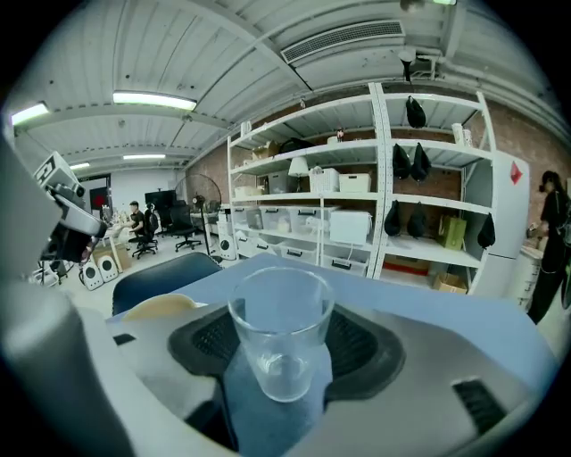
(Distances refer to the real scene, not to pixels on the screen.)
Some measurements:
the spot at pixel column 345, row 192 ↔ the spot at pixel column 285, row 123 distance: 1.02 m.
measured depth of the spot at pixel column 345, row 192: 1.03 m.
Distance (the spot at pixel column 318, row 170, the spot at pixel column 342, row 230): 0.58 m.
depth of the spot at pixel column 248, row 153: 2.36 m.
